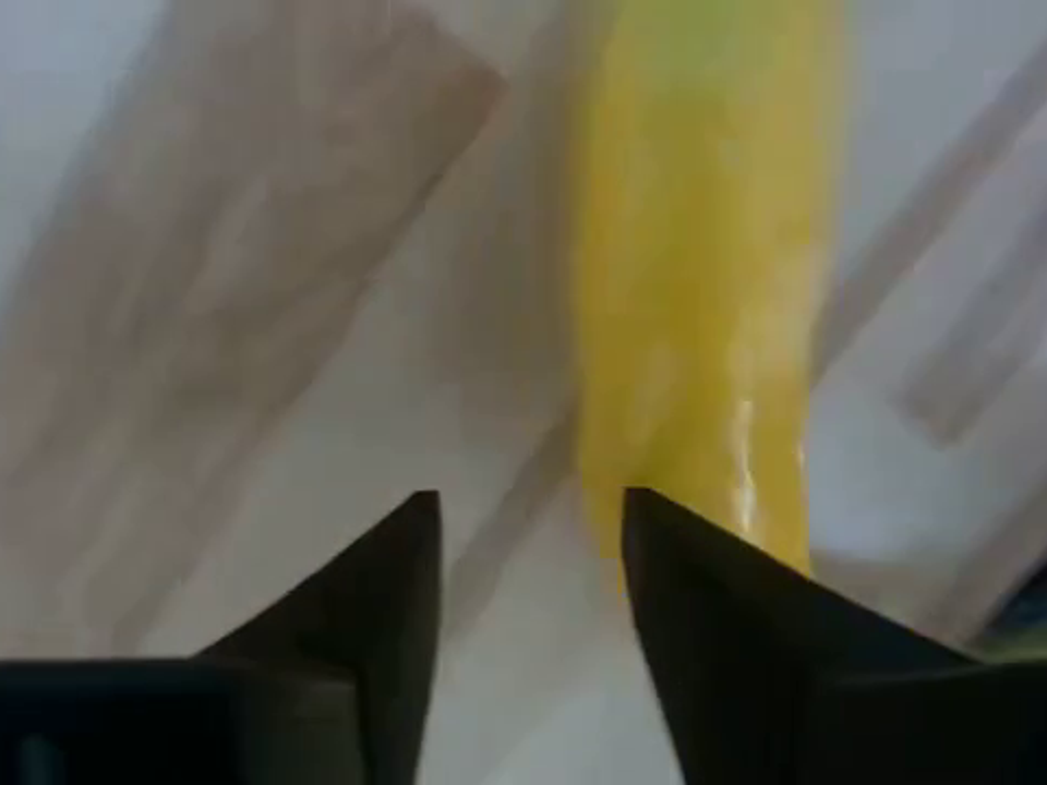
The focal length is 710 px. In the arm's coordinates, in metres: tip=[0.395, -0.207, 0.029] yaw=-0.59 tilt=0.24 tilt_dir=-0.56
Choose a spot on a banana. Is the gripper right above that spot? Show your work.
Banana: at (701, 284)
Going straight down, the gripper lands at: (478, 440)
Gap right in the picture ≈ 0.034 m
Gap up in the picture ≈ 0.032 m
Picture right, in the arm's axes = (cos(yaw), sin(yaw)) = (cos(-0.59), sin(-0.59)) = (0.831, -0.556)
Picture up, in the arm's axes = (-sin(yaw), cos(yaw)) = (0.556, 0.831)
Move = gap right × picture right + gap up × picture up = 0.034 × (0.831, -0.556) + 0.032 × (0.556, 0.831) = (0.046, 0.008) m
Target = tip + move = (0.395, -0.207) + (0.046, 0.008) = (0.441, -0.199) m
Length of the move = √(0.046² + 0.008²) = 0.047 m
Lined up (within 0.02 m)? 0.047 ≥ 0.02, so no
